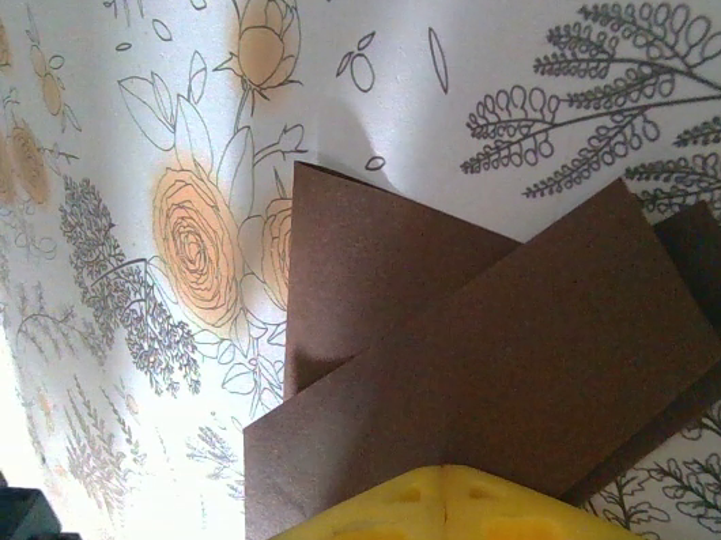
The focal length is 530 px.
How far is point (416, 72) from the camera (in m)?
0.07
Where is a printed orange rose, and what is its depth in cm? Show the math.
Pixel: (197, 244)
Edges: (173, 170), (224, 321)
Size in pixels = sqrt((224 - 173)**2 + (321 - 170)**2) = 159 px
Physical size ~ 3.7 cm
Distance = focal length * physical size / size in pixels = 530 * 3.7 / 159 = 12.3 cm
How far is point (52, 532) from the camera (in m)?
0.14
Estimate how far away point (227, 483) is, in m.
0.15
